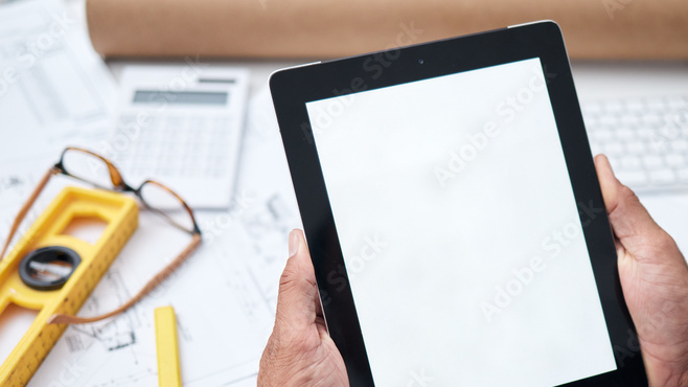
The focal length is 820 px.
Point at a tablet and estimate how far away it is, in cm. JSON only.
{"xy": [458, 241], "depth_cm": 47.9}
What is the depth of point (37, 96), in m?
0.657
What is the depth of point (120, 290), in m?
0.553
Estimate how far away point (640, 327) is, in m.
0.504
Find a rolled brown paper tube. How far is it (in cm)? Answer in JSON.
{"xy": [457, 12], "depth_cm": 66.0}
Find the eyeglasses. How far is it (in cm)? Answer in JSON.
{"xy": [115, 181], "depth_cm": 57.8}
